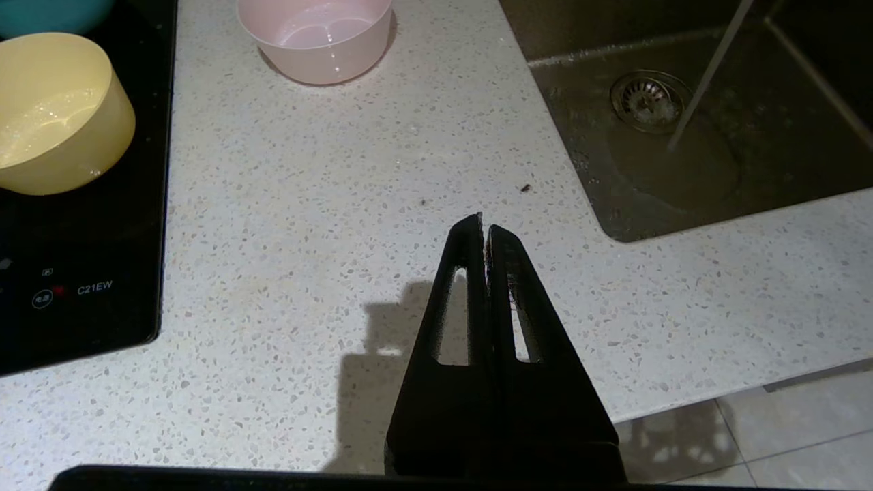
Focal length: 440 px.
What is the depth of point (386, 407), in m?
0.249
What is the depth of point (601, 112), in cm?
61.4
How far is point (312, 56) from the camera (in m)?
0.333
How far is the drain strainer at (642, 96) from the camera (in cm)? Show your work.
Real span ≈ 10.2 cm
Opposite edges: (614, 83), (681, 115)
Apparent span = √((681 - 614)² + (115 - 83)²) = 74 px
Depth = focal length × real span / apparent span = 440 × 10.2 / 74 = 60.6 cm
